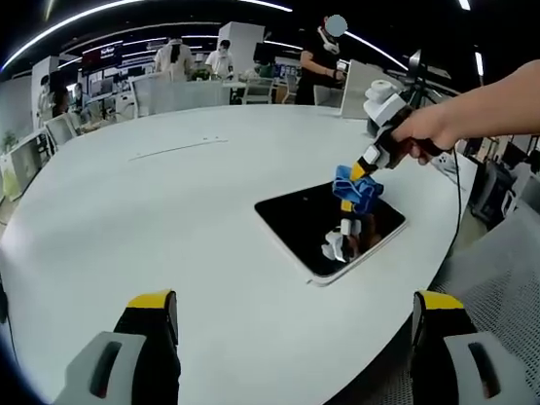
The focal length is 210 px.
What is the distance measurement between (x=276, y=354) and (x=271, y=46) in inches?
185.99

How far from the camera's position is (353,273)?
0.769 feet

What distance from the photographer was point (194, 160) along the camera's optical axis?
0.492m

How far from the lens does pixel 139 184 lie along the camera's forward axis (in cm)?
39.1

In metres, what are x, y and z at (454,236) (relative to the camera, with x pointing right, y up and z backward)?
(0.383, -0.065, -0.297)

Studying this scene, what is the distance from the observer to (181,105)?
1.070m

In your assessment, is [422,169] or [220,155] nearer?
[220,155]

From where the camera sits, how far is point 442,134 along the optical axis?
221 mm

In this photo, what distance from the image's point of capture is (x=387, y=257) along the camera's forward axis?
255mm

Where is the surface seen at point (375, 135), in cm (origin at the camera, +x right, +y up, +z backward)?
(47.7, 31.8, -83.3)

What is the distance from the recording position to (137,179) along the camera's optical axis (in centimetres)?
41.0

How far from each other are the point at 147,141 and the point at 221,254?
62.8 cm

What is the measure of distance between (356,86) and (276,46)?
3580mm

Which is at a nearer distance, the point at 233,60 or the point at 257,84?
the point at 257,84

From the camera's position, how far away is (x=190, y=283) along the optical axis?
0.701 feet

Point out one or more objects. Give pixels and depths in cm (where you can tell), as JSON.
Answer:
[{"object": "round white table", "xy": [148, 224], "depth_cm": 29.0}, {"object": "dark rectangular mirror", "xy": [315, 225]}, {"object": "blue cleaning cloth", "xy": [353, 189], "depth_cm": 35.9}, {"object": "thin pale strip", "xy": [175, 148], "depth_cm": 56.6}, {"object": "grey mesh chair", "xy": [518, 292]}]

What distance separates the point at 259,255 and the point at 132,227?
0.708 feet

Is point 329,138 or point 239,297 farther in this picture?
point 329,138
